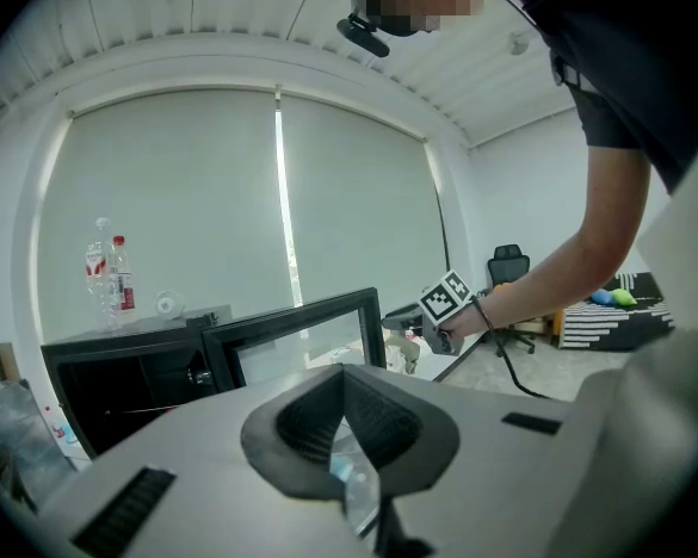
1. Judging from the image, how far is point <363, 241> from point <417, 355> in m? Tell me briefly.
Approximately 0.92m.
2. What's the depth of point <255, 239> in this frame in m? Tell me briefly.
Roughly 0.92m from the viewpoint.
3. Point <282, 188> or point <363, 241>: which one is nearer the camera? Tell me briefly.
Point <282, 188> is closer.
